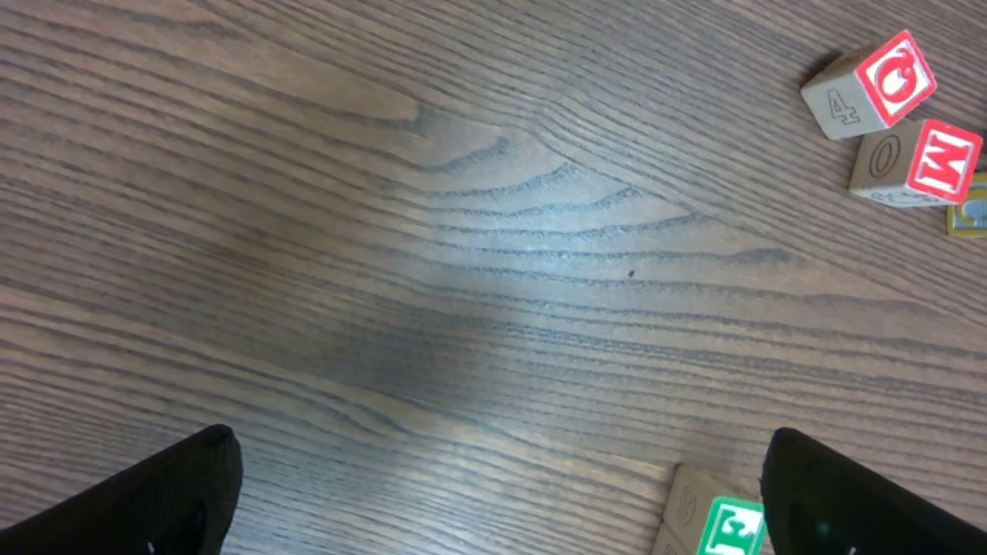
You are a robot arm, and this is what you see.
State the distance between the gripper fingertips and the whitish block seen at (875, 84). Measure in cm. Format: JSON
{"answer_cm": 22.4}
